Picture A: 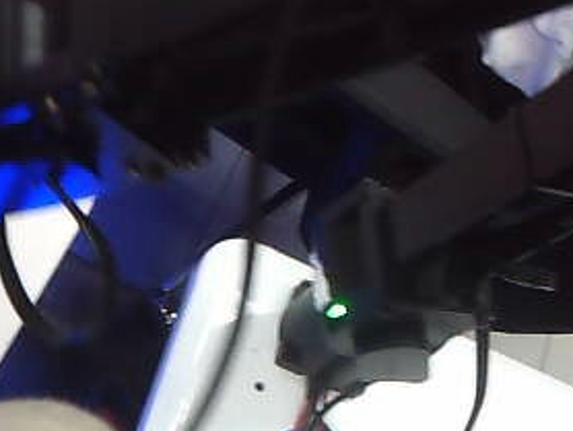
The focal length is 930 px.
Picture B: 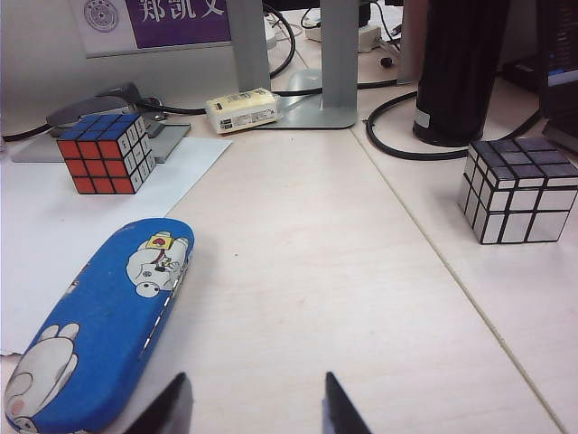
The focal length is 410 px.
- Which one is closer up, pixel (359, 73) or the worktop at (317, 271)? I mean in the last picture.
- The worktop at (317, 271)
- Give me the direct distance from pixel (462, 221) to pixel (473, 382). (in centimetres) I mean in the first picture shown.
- 23.6 centimeters
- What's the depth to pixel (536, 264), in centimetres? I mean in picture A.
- 38.7 centimeters
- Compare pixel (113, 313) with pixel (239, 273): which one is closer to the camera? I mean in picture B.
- Pixel (113, 313)
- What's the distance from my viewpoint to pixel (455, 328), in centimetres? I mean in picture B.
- 25.1 centimeters
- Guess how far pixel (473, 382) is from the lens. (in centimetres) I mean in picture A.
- 58.7 centimeters
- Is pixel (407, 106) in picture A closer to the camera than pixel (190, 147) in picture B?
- No
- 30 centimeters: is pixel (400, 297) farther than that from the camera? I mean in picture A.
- Yes
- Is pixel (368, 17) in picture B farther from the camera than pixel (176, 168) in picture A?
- Yes
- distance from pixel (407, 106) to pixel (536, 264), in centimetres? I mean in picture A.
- 47.5 centimeters
